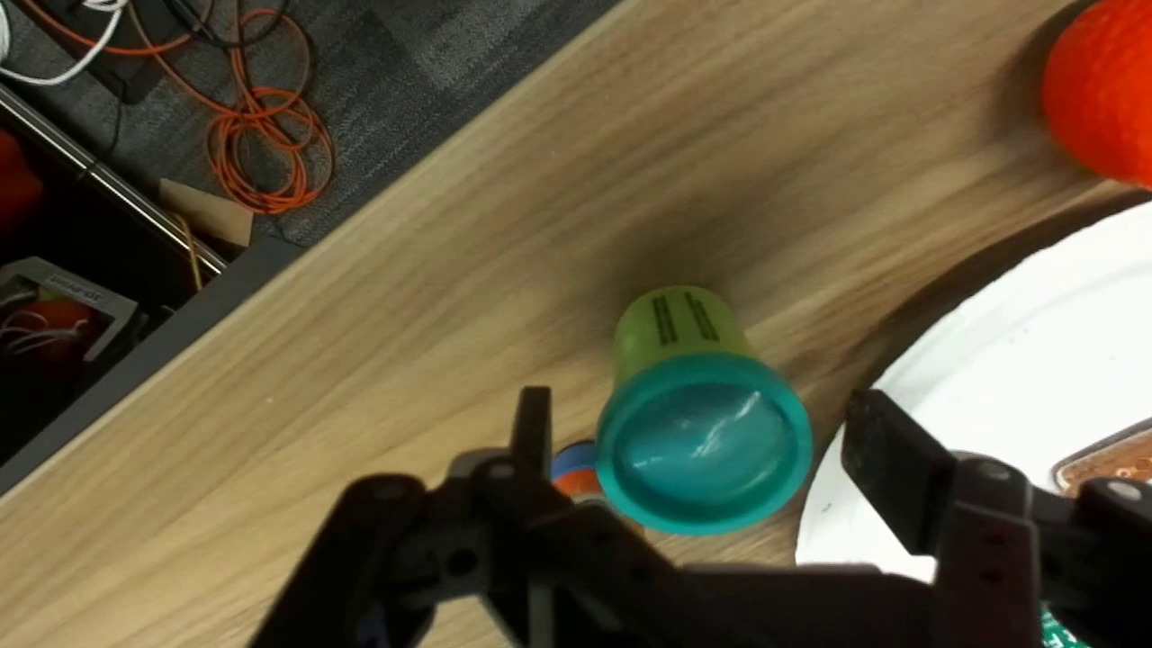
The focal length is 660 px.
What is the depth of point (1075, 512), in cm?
11.2
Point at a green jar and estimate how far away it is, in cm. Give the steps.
Location: (706, 427)
Endpoints: (609, 396), (812, 434)
Apparent size = √((812 - 609)² + (434 - 396)²) = 207 px
True size ≈ 4.7 cm
Depth = focal length × true size / apparent size = 660 × 4.7 / 207 = 15.0 cm
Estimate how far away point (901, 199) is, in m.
0.179
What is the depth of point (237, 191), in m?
1.324
